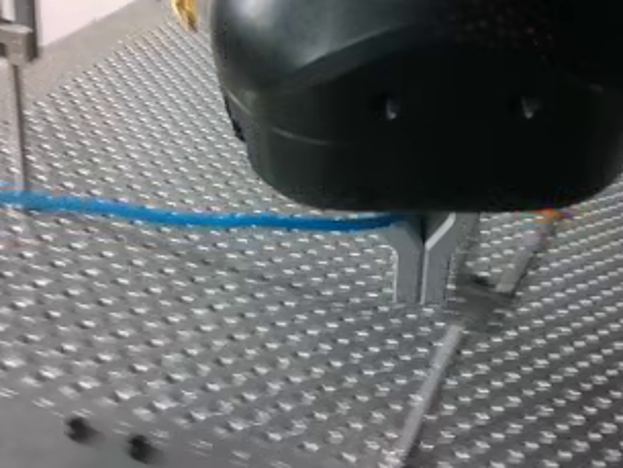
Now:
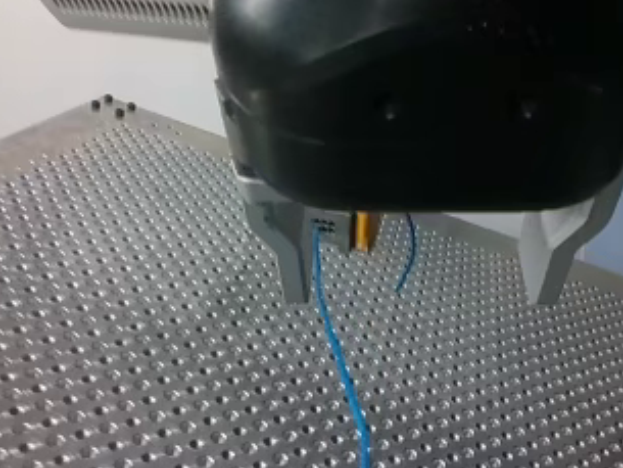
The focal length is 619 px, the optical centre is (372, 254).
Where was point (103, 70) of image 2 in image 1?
out of view
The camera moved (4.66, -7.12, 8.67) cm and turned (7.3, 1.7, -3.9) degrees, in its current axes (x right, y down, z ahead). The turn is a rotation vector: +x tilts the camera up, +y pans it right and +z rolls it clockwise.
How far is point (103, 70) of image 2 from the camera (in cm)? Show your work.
Match in image 1: out of view, so can't triangulate
Depth ≈ 122.9 cm
